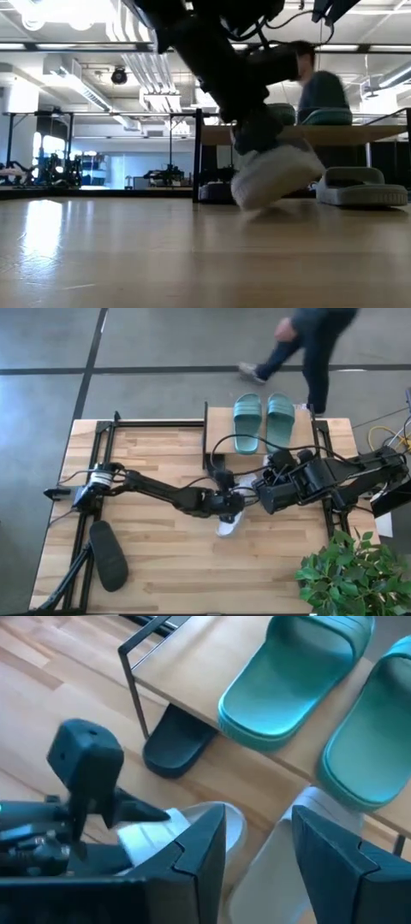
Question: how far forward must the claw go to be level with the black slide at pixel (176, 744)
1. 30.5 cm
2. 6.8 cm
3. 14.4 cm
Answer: 1

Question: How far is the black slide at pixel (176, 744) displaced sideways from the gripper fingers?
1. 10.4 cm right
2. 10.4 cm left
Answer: 2

